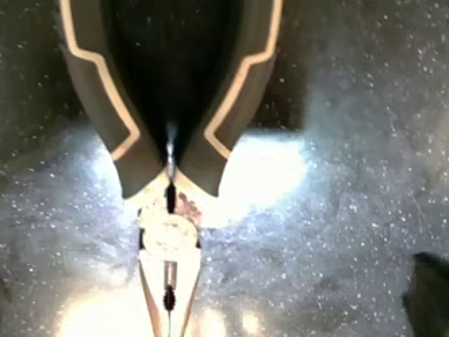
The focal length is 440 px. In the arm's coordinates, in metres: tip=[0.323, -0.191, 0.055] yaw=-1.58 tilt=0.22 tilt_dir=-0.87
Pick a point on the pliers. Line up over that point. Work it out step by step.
Pliers: pixel (171, 182)
Where the gripper would land: (182, 221)
Error right in the image ~ -0.003 m
Error up in the image ~ 0.010 m
Image right, in the arm's axes = (cos(yaw), sin(yaw)) = (cos(-1.58), sin(-1.58)) = (-0.009, -1.000)
Image up, in the arm's axes = (-sin(yaw), cos(yaw)) = (1.000, -0.009)
Move = error right * image right + error up * image up = -0.003 * (-0.009, -1.000) + 0.010 * (1.000, -0.009) = (0.010, 0.003) m
New position = tip + move = (0.323, -0.191) + (0.010, 0.003) = (0.333, -0.188) m
Length of the move = sqrt(0.010**2 + 0.003**2) = 0.010 m
Lined up already (within 0.02 m)? 0.010 < 0.02, so yes
